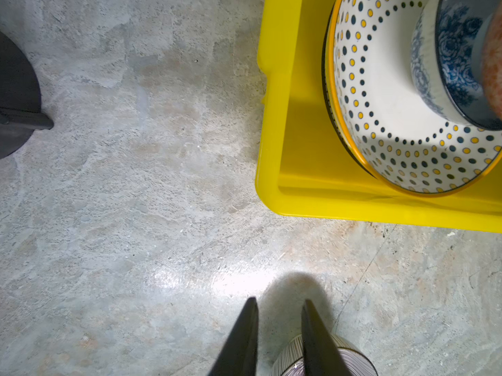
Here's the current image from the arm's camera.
Q: Along the line the hand is pointing, how far ahead of the fingertips does the blue floral bowl at (453, 55) lie?
A: 10.2 centimeters.
Q: Relative to where the hand is now, is the blue floral bowl at (453, 55) left or right?
A: Right.
Q: by how far is the blue floral bowl at (453, 55) above or below the gripper axis in the wrist cam image
A: 8.7 centimeters up.
